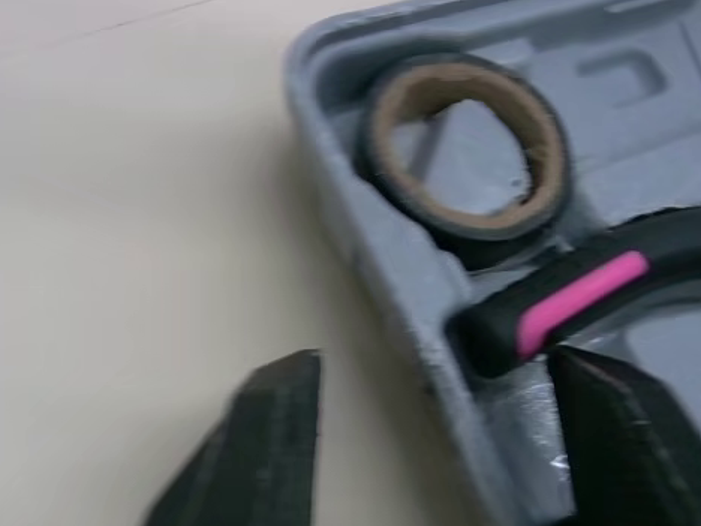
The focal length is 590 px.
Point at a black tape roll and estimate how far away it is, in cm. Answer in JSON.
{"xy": [423, 86], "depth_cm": 11.2}
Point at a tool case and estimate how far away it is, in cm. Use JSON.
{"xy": [689, 98], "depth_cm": 13.5}
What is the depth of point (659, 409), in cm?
7.4
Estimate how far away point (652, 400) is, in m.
0.076
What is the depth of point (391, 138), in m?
0.108
